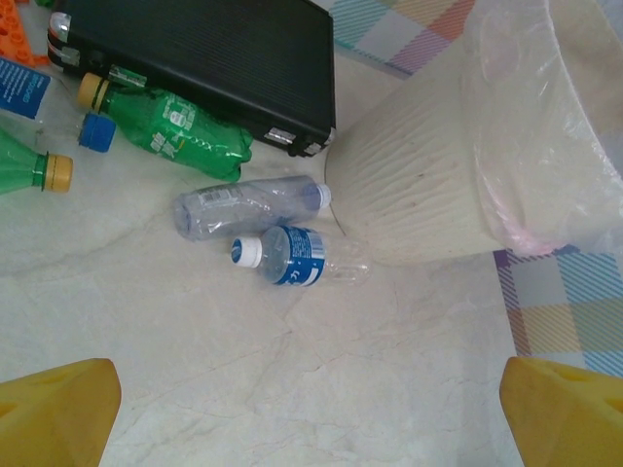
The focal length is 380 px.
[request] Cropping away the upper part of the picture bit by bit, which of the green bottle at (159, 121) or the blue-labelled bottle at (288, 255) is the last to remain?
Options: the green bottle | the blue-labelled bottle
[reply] the blue-labelled bottle
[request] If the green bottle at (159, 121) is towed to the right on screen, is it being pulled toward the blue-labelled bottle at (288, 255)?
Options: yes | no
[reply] yes
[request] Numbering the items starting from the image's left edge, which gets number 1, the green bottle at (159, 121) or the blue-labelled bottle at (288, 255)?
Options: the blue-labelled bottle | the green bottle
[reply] the green bottle
